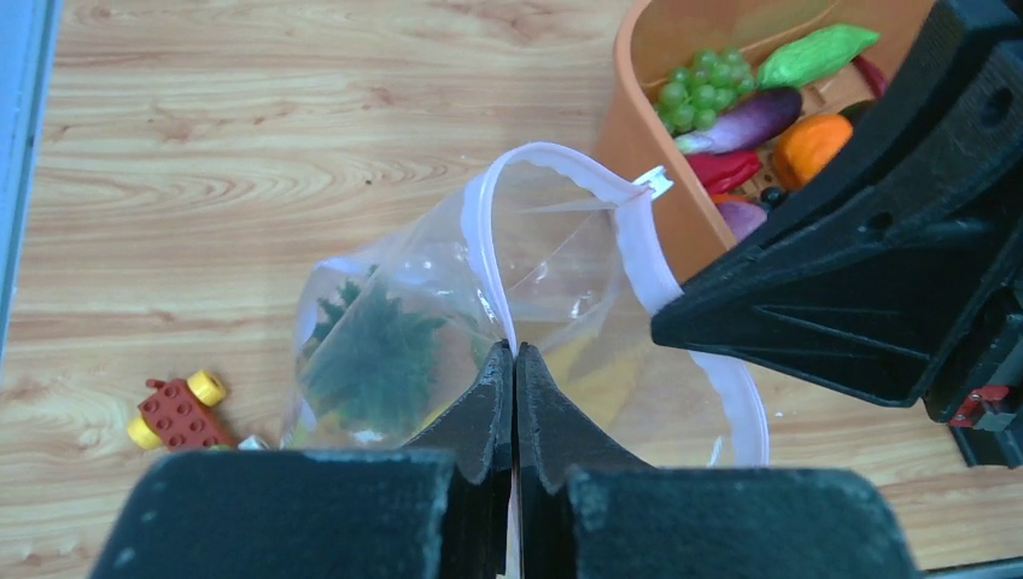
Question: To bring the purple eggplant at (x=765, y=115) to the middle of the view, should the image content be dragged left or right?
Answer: Left.

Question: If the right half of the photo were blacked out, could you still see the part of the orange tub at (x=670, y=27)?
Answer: No.

